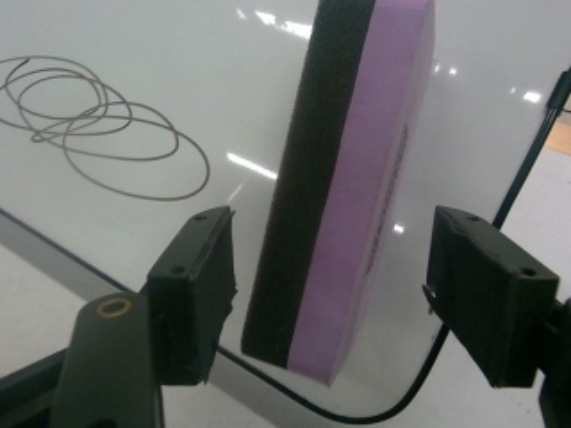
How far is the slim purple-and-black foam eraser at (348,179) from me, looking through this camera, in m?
Estimated at 0.10 m.

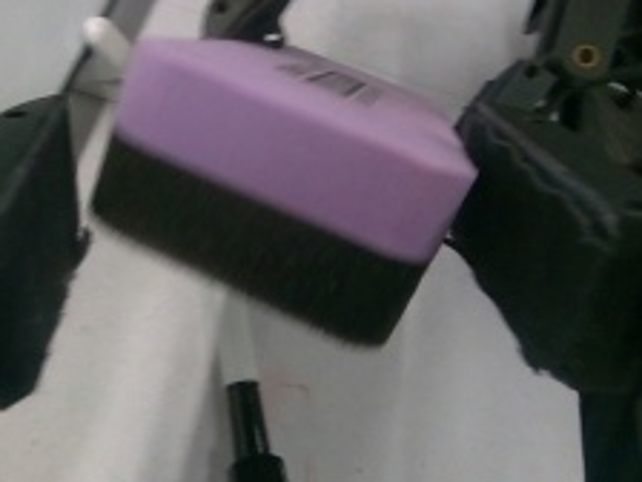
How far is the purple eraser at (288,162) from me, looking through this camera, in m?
Estimated at 0.10 m.

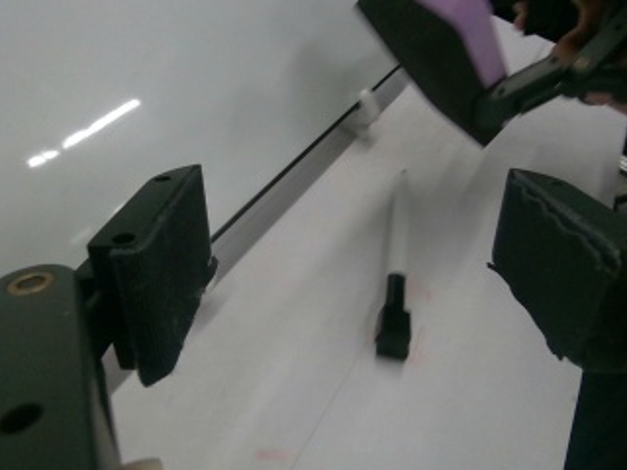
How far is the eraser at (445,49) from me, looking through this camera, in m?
Estimated at 0.17 m.

